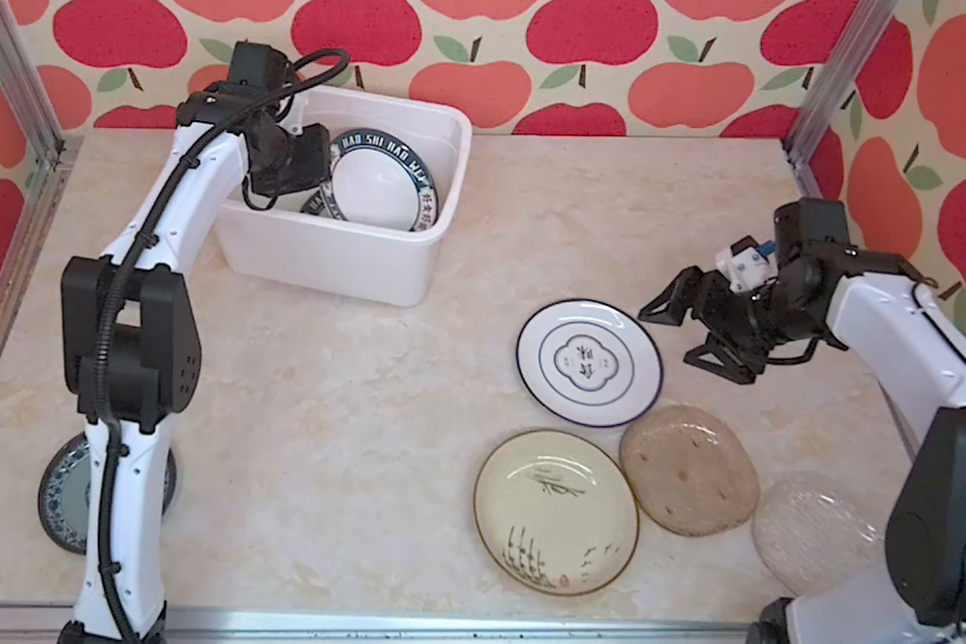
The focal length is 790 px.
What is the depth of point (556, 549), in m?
0.841
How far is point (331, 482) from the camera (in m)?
0.902
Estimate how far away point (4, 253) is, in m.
1.160
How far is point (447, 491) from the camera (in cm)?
89.3
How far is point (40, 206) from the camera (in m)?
1.217
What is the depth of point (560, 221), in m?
1.141
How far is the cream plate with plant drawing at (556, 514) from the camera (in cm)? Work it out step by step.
Endpoints: (473, 514), (639, 514)
Real size ≈ 17.6 cm
Size in pixels = 639 − 473 = 166 px
Depth = focal length × real size ÷ size in pixels = 790 × 17.6 ÷ 166 = 83.8 cm
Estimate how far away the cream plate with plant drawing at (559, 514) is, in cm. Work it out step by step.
Endpoints: (559, 428), (559, 599)
Real size ≈ 17.7 cm
Size in pixels = 599 − 428 = 171 px
Depth = focal length × real size ÷ size in pixels = 790 × 17.7 ÷ 171 = 81.8 cm
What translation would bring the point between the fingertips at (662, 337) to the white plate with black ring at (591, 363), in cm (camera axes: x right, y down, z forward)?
-5.5, 4.7, 9.5
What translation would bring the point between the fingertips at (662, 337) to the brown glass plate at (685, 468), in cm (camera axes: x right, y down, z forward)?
3.2, 15.4, 1.8
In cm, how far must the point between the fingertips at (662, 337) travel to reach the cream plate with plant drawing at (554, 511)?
22.8
